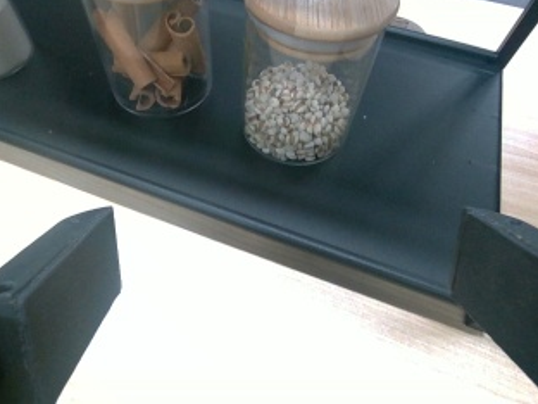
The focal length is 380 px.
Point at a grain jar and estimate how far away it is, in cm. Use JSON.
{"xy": [309, 75], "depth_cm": 16.6}
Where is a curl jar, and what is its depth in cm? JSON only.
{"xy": [152, 49], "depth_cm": 19.6}
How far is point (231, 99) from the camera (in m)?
0.242
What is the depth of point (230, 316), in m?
0.181
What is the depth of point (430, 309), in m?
0.185
